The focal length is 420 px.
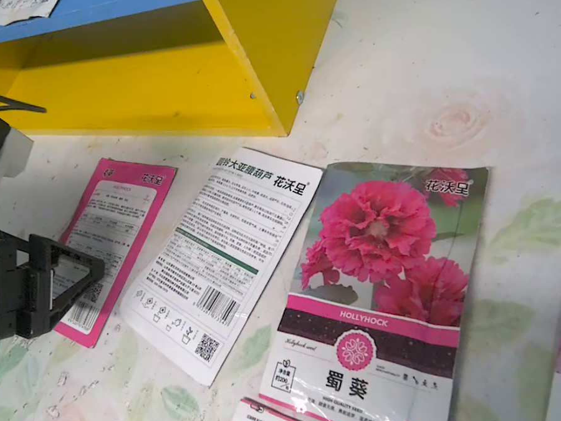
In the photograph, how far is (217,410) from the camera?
279 mm

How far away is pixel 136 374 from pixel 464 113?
305 mm

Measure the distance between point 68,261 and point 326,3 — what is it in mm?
327

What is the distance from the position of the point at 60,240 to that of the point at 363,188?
12.41 inches

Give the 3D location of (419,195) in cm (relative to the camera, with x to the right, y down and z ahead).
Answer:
(9.3, -0.8, 29.9)

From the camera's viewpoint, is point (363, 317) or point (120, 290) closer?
point (363, 317)

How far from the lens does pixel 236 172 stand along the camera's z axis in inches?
14.60

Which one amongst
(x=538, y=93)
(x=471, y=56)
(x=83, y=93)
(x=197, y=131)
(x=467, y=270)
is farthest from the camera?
(x=83, y=93)

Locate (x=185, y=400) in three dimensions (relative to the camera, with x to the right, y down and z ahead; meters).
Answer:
(-0.069, 0.128, 0.290)

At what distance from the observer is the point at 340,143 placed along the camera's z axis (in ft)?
1.149

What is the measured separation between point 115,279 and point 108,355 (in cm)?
6.5

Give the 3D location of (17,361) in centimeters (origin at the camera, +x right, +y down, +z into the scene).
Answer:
(-24.9, 13.3, 36.6)

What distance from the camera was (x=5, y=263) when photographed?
10.74 inches

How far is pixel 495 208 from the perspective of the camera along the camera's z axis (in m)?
0.280

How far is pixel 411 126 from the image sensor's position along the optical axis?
333 millimetres

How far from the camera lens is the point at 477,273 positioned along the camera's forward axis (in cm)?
26.5

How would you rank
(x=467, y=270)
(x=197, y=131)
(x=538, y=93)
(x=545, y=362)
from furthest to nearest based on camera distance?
(x=197, y=131) → (x=538, y=93) → (x=467, y=270) → (x=545, y=362)

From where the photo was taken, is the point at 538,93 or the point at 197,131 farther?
the point at 197,131

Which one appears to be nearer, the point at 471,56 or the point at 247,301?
the point at 247,301

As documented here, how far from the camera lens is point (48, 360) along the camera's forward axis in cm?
35.2

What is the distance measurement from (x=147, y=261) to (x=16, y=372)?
159 millimetres

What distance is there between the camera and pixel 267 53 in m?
0.329

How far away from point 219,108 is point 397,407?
28.9cm
